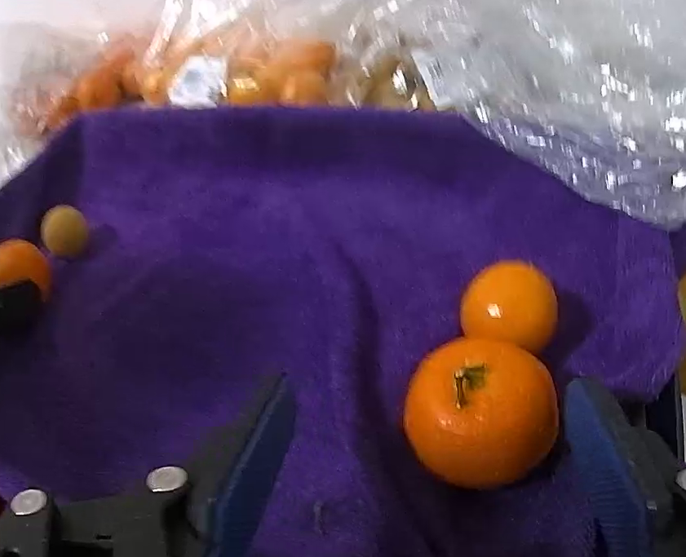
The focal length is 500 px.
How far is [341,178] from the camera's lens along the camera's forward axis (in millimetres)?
237

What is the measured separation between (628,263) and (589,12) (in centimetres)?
13.0

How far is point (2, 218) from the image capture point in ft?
0.788

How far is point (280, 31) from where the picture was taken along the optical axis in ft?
1.028

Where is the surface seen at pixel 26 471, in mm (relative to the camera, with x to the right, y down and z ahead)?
(-126, 75, 157)

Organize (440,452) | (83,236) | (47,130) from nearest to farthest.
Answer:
(440,452), (83,236), (47,130)

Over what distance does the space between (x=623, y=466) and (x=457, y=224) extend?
147mm

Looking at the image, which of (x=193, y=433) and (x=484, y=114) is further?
(x=484, y=114)

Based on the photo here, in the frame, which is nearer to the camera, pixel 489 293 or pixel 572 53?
pixel 489 293

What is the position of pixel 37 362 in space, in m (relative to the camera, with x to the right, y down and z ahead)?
(-0.139, 0.038, 0.194)

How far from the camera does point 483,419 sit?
4.52 inches

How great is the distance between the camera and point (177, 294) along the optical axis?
0.208 m

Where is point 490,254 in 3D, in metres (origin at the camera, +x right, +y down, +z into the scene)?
(0.058, -0.010, 0.192)

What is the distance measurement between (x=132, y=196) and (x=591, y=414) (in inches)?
10.14

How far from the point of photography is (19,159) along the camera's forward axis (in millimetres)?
331

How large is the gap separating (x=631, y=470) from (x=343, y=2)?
31.5cm

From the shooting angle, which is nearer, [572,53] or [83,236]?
[572,53]

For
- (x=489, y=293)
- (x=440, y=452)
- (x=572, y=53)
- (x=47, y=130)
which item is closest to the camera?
(x=440, y=452)

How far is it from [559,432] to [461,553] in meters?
0.046

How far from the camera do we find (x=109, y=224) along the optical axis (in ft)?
0.834

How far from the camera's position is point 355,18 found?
0.294 m

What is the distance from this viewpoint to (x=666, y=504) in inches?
2.38

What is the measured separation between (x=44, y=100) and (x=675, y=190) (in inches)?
16.53
